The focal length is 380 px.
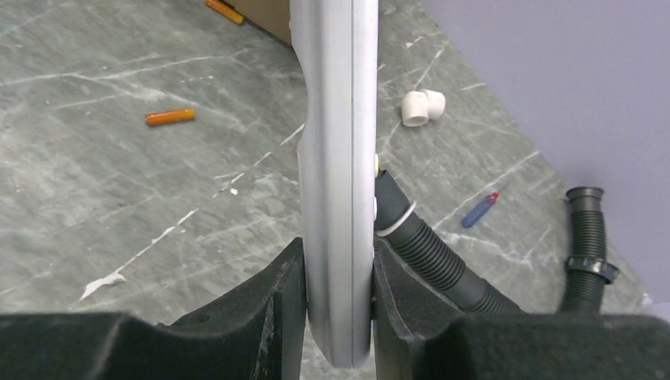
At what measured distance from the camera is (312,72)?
0.308ft

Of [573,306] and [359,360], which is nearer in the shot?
[359,360]

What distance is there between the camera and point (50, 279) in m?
0.300

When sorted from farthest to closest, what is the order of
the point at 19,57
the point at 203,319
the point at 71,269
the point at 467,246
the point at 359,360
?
the point at 467,246
the point at 19,57
the point at 71,269
the point at 359,360
the point at 203,319

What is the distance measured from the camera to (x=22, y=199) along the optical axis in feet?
1.016

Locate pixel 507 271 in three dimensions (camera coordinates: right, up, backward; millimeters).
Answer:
(239, -113, -516)

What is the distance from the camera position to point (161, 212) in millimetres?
350

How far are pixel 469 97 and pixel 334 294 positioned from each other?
56.0 cm

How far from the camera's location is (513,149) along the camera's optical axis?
0.608 metres

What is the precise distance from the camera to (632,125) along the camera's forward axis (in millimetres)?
527

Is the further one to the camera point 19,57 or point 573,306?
point 573,306

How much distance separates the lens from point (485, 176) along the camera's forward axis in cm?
55.8

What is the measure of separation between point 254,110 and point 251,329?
0.381 meters

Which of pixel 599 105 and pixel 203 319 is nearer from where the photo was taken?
pixel 203 319

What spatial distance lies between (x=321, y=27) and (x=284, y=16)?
371 mm

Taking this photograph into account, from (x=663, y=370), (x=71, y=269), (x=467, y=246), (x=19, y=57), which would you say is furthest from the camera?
(x=467, y=246)

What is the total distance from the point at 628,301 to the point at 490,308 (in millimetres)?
384

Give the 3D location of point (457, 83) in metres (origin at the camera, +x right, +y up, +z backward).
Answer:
(0.194, 0.167, -0.596)

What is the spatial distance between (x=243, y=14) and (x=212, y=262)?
280 millimetres

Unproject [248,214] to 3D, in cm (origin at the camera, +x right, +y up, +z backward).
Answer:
(-8.5, -2.4, -38.4)

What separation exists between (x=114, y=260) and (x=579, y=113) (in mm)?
630

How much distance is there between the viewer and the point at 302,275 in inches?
4.64

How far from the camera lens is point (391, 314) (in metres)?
0.075
